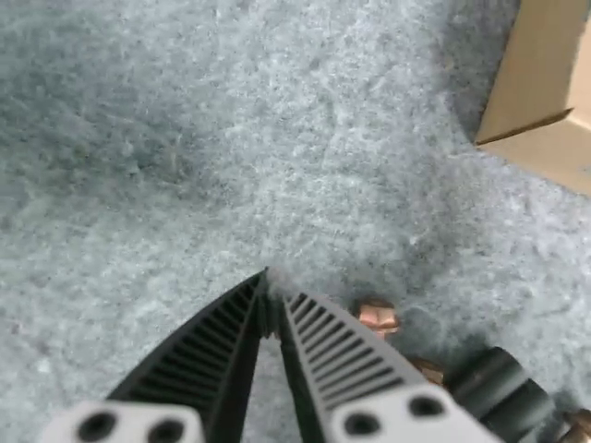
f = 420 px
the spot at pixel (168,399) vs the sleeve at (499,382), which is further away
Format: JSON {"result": "sleeve at (499,382)"}
